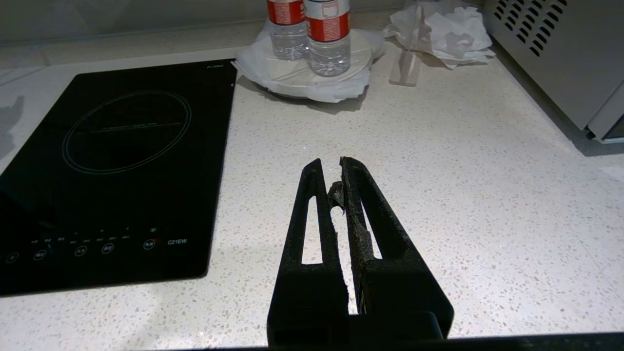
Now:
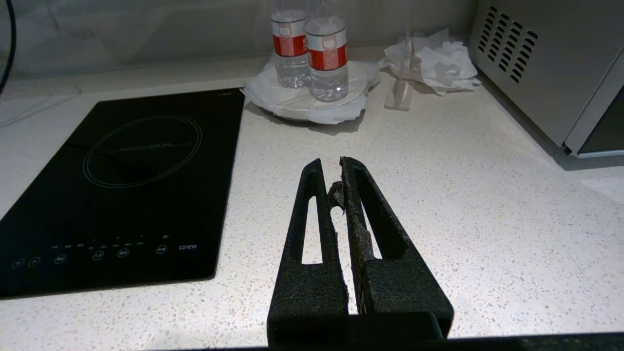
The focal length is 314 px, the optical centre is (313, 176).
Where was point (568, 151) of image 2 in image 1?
[591, 135]
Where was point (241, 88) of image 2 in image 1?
[232, 61]
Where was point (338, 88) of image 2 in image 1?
[339, 62]
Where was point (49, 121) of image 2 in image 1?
[24, 96]
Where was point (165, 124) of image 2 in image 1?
[151, 101]
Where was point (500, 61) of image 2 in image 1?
[519, 31]
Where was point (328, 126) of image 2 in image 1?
[329, 105]
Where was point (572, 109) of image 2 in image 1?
[600, 89]
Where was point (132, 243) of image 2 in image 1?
[117, 236]
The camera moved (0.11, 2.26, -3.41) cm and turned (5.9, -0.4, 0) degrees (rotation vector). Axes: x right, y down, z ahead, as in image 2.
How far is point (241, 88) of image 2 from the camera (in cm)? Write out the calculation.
In image 1: (232, 61)
Lens distortion: small
Without the rotation = (232, 61) rotated by (-5.9, 0.4, 0) degrees = (237, 97)
Disparity in y = 97 - 88 = 9 px, too small to triangulate
Estimated depth ≈ 63.5 cm
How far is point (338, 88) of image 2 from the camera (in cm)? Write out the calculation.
In image 1: (339, 62)
Lens distortion: small
Without the rotation = (339, 62) rotated by (-5.9, 0.4, 0) degrees = (340, 97)
Disparity in y = 97 - 88 = 9 px, too small to triangulate
Estimated depth ≈ 51.8 cm
